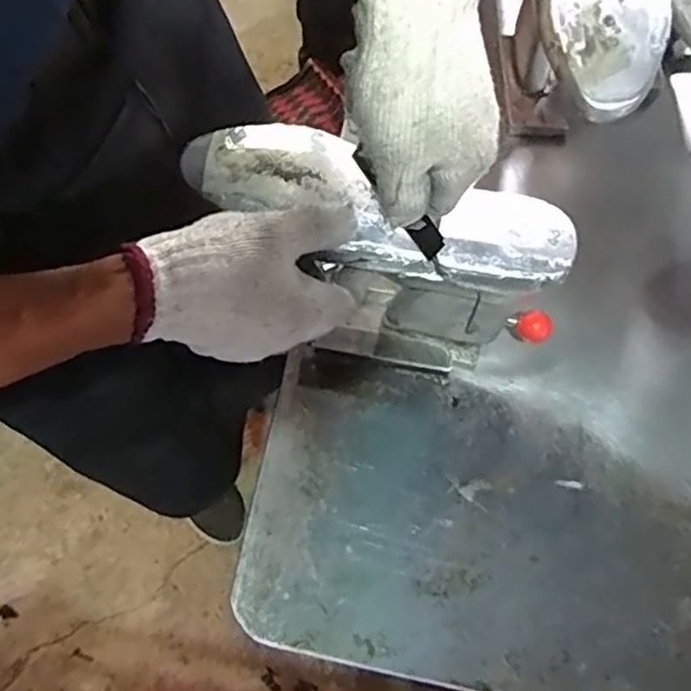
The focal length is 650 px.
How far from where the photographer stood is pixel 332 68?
4.223ft

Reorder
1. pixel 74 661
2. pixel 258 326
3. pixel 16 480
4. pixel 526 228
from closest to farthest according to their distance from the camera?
pixel 258 326, pixel 526 228, pixel 74 661, pixel 16 480

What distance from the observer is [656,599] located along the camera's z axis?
1.685 ft

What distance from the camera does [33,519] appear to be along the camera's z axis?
1229 millimetres

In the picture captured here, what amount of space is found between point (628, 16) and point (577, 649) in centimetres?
47.3

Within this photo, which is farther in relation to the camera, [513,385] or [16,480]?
[16,480]

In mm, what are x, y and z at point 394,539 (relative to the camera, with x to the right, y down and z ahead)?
(38, 154, 524)

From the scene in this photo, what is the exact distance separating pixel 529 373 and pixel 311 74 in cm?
96.3

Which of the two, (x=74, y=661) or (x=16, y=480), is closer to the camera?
(x=74, y=661)

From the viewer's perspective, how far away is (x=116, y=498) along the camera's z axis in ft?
4.140

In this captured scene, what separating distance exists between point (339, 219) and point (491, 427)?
0.827ft

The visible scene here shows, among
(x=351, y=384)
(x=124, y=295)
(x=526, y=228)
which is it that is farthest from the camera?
(x=351, y=384)

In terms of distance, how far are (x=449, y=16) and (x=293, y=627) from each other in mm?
424

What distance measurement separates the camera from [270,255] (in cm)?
36.5

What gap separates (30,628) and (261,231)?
3.636 feet

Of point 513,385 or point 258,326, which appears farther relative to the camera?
point 513,385

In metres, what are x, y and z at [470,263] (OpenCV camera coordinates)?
(0.080, -0.053, 0.423)

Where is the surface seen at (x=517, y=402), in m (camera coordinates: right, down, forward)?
(0.147, 0.048, 0.567)

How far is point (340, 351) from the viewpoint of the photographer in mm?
578

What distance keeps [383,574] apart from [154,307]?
11.44 inches

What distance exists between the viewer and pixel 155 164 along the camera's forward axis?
42.6 centimetres

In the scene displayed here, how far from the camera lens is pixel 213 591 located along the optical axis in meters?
1.175

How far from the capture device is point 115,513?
1248 millimetres
